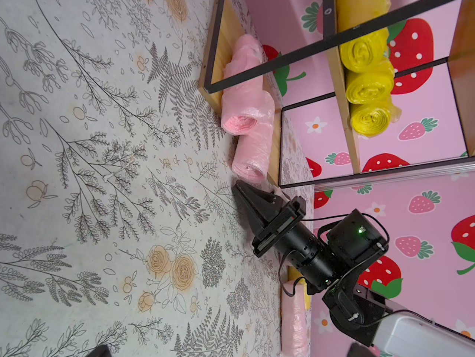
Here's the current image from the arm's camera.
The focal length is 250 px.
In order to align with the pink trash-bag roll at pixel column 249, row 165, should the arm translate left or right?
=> right
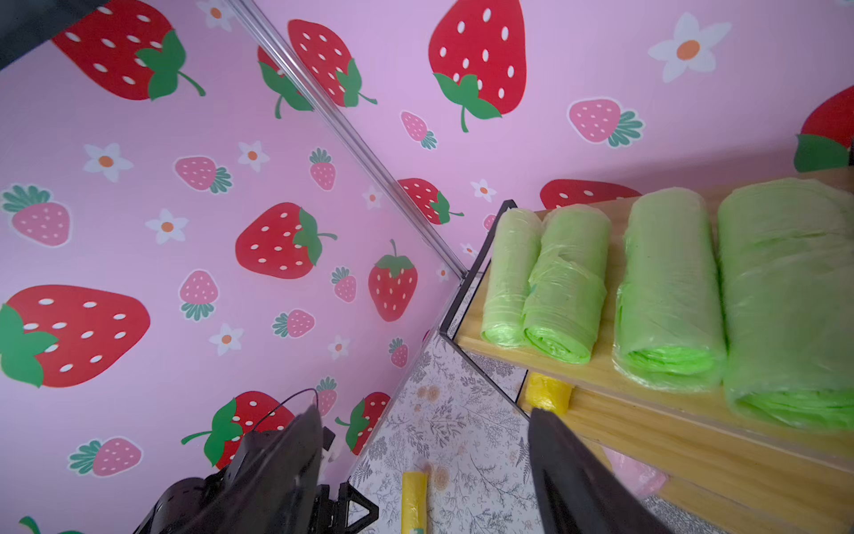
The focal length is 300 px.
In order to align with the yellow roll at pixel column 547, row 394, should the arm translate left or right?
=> right
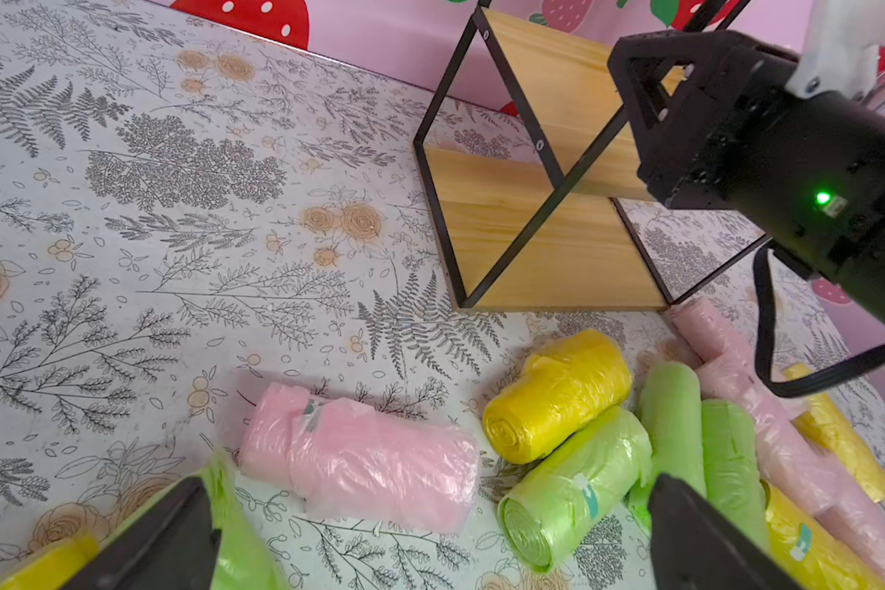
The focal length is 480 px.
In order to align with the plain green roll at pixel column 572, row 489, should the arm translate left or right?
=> right
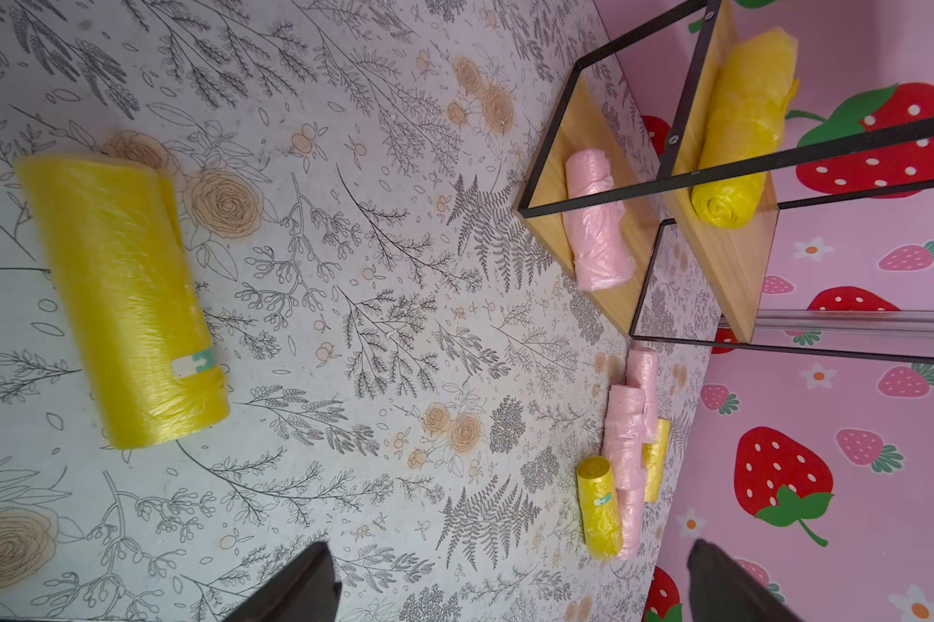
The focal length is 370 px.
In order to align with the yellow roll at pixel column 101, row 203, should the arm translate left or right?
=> left
